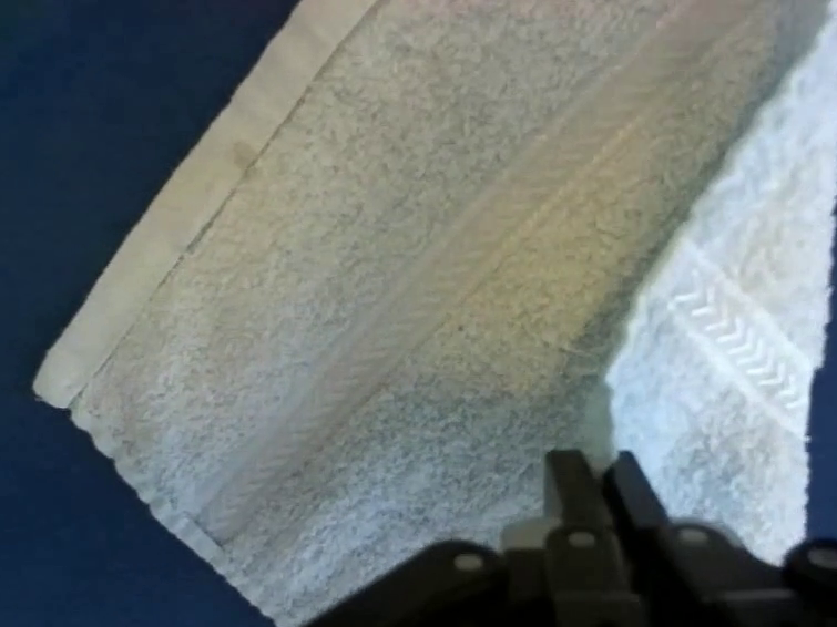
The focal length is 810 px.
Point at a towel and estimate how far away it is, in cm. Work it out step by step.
Location: (470, 264)
Opposite edges: (78, 314), (825, 314)
Size in the image = 825 − 78 = 747 px
Actual size ≈ 20.3 cm
Depth = focal length × actual size / size in the image = 810 × 20.3 / 747 = 22.0 cm
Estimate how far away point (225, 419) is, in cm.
23.7
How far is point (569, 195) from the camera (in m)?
0.207
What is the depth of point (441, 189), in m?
0.209
